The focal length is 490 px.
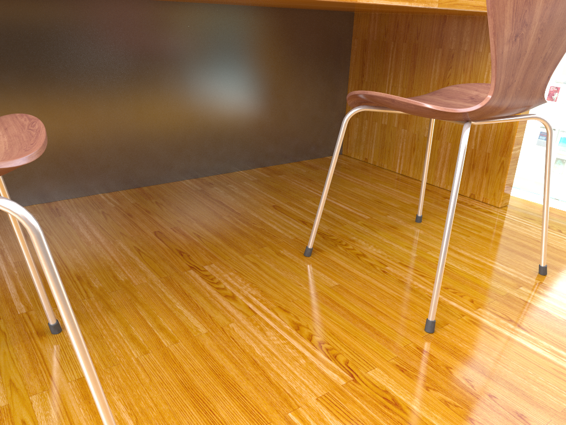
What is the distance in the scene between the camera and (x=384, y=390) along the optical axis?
0.75 metres

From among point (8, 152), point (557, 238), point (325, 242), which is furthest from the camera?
point (557, 238)

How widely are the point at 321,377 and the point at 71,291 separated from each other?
54 cm

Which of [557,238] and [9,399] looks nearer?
[9,399]

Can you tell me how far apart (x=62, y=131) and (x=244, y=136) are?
0.61 meters

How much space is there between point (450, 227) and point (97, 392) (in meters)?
0.62

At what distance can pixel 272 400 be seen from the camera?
0.72 meters

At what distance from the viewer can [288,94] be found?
1805 mm

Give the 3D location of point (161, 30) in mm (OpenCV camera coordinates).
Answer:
(-362, -539, 1456)

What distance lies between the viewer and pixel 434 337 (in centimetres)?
89

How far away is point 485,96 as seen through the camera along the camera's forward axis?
43.7 inches

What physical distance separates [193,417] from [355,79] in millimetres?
1535

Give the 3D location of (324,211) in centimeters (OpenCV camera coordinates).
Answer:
(12, 0, 144)

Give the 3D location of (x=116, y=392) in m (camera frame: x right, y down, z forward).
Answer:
(-0.25, 0.27, 0.73)

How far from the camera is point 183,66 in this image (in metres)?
1.53

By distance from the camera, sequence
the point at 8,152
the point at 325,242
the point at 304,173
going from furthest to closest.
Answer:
the point at 304,173 > the point at 325,242 > the point at 8,152

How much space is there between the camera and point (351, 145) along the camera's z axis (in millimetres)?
2013

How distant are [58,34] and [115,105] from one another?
237mm

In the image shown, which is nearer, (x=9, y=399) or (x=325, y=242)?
(x=9, y=399)

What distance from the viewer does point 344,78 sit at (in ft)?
6.37

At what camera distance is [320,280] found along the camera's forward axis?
3.48 ft

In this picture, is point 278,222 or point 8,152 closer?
point 8,152

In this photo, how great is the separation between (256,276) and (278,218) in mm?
341
